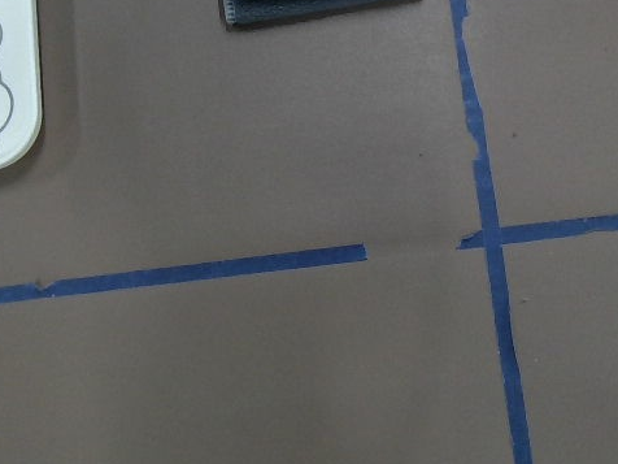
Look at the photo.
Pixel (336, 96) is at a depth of 35.6 cm.
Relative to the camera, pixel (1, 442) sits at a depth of 35.5 cm.
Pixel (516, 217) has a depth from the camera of 34.1 cm.
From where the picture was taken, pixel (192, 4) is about 36.9 cm away.
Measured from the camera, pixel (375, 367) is 34.1 cm away.
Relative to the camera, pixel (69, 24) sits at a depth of 37.5 cm.
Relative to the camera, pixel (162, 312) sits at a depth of 35.4 cm.
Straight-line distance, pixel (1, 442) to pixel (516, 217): 32.5 cm.
